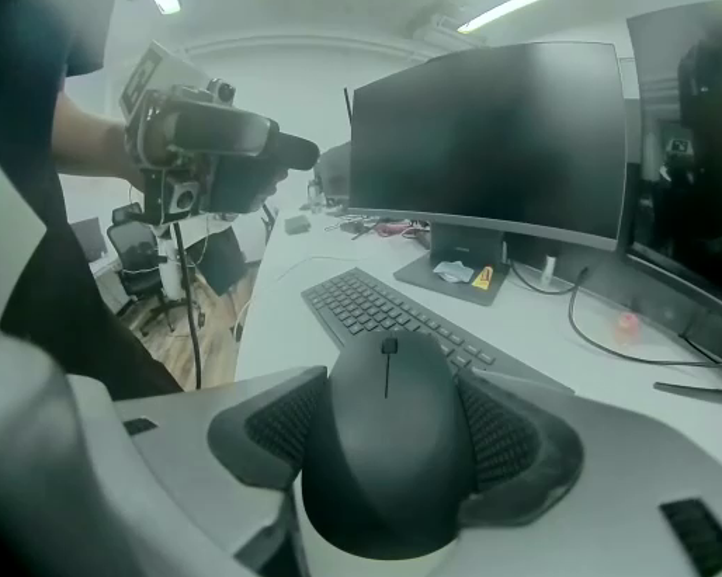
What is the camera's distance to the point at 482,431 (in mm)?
62

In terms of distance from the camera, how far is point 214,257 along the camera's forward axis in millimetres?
1111

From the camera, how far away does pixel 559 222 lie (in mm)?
214

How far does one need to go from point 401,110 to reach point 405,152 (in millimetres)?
94

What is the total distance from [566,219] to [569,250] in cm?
13.9

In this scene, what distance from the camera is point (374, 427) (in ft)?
0.241

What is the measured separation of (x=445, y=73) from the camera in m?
0.248

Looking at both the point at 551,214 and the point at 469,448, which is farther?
the point at 551,214

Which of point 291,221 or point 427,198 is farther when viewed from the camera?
point 291,221

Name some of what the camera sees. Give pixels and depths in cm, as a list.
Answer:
- black mouse (388, 445): 6.7 cm

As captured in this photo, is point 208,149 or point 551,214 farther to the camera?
point 551,214

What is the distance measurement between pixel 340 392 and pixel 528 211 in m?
0.336

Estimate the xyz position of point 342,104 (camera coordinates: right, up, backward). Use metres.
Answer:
(-0.334, 2.442, -2.258)

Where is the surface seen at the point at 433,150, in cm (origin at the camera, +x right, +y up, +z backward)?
(12.6, 24.8, -32.0)

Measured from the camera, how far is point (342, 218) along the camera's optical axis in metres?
1.219

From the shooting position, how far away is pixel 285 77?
192.1cm

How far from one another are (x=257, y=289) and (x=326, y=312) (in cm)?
23.2

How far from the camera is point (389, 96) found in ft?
1.121
